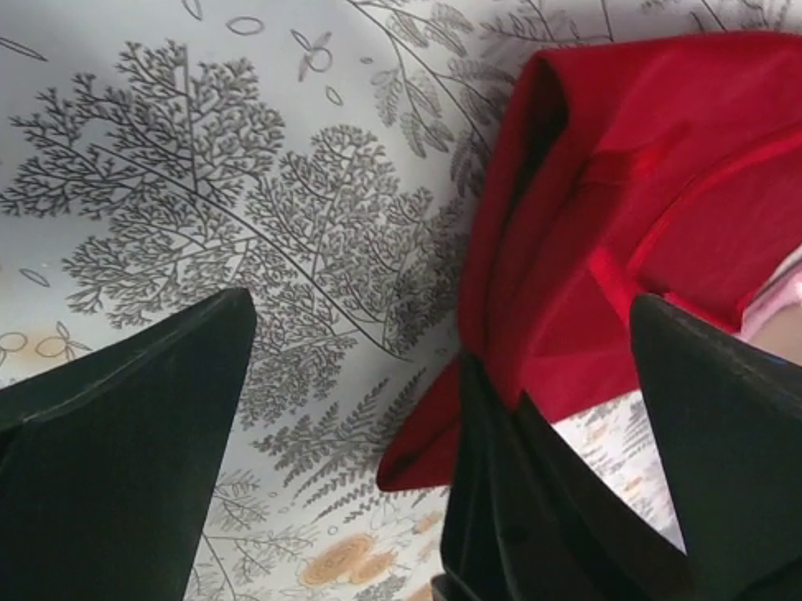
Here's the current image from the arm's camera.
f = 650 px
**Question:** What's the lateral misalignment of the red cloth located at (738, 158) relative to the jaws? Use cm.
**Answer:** 12.4 cm to the right

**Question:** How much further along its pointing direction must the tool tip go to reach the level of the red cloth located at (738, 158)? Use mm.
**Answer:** 114 mm

